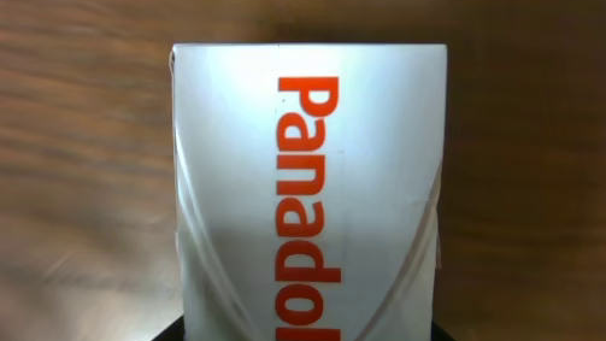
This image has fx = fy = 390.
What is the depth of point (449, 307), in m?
0.109
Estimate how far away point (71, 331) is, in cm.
10.9
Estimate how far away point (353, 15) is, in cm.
10.5
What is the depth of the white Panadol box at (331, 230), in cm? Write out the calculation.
True size: about 4.9 cm
Edge pixels: (178, 230), (436, 230)
Size in the image = 436 - 178 = 258 px
Distance from the camera = focal length * true size / size in the image = 390 * 4.9 / 258 = 7.4 cm
